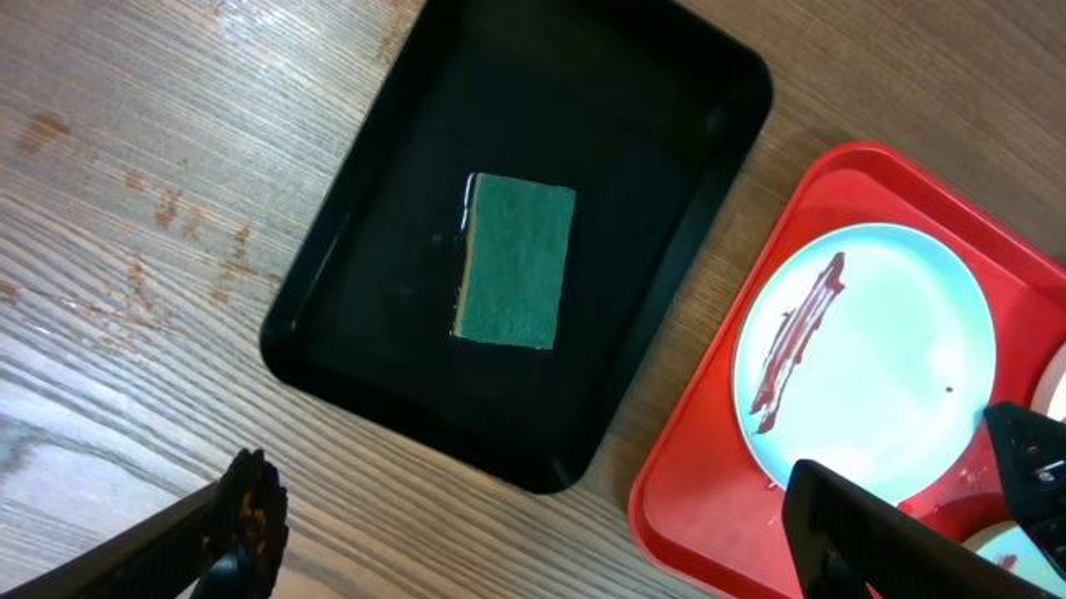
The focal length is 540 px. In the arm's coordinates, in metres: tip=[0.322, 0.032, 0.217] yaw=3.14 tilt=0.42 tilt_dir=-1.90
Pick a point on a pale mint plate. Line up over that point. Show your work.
Pale mint plate: at (863, 360)
Spot straight below the gripper: (479, 341)
Gap right in the picture: about 0.254 m
Gap up in the picture: about -0.020 m
Picture right, in the arm's axes = (cos(yaw), sin(yaw)) = (cos(3.14), sin(3.14)) = (-1.000, 0.002)
Picture up, in the arm's axes = (-sin(yaw), cos(yaw)) = (-0.002, -1.000)
Move = gap right * picture right + gap up * picture up = 0.254 * (-1.000, 0.002) + (-0.020) * (-0.002, -1.000) = (-0.254, 0.021) m
Goal = tip + move = (0.322, 0.032) + (-0.254, 0.021) = (0.068, 0.053) m
Distance to move = sqrt((-0.254)^2 + 0.021^2) = 0.255 m
Lined up to begin with (within 0.02 m)? 0.255 >= 0.02, so no
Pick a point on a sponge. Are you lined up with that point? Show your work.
Sponge: at (520, 210)
Spot straight below the gripper: (479, 341)
Gap right in the picture: about 0.021 m
Gap up in the picture: about 0.070 m
Picture right, in the arm's axes = (cos(yaw), sin(yaw)) = (cos(3.14), sin(3.14)) = (-1.000, 0.002)
Picture up, in the arm's axes = (-sin(yaw), cos(yaw)) = (-0.002, -1.000)
Move = gap right * picture right + gap up * picture up = 0.021 * (-1.000, 0.002) + 0.070 * (-0.002, -1.000) = (-0.021, -0.070) m
Goal = tip + move = (0.322, 0.032) + (-0.021, -0.070) = (0.301, -0.038) m
Distance to move = sqrt((-0.021)^2 + (-0.070)^2) = 0.073 m
Lined up (within 0.02 m)? 0.073 >= 0.02, so no
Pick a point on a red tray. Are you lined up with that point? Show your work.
Red tray: at (705, 499)
Spot straight below the gripper: (479, 341)
Gap right in the picture: about 0.148 m
Gap up in the picture: about -0.111 m
Picture right, in the arm's axes = (cos(yaw), sin(yaw)) = (cos(3.14), sin(3.14)) = (-1.000, 0.002)
Picture up, in the arm's axes = (-sin(yaw), cos(yaw)) = (-0.002, -1.000)
Move = gap right * picture right + gap up * picture up = 0.148 * (-1.000, 0.002) + (-0.111) * (-0.002, -1.000) = (-0.148, 0.111) m
Goal = tip + move = (0.322, 0.032) + (-0.148, 0.111) = (0.174, 0.143) m
Distance to move = sqrt((-0.148)^2 + 0.111^2) = 0.185 m
Lined up (within 0.02 m)? 0.185 >= 0.02, so no
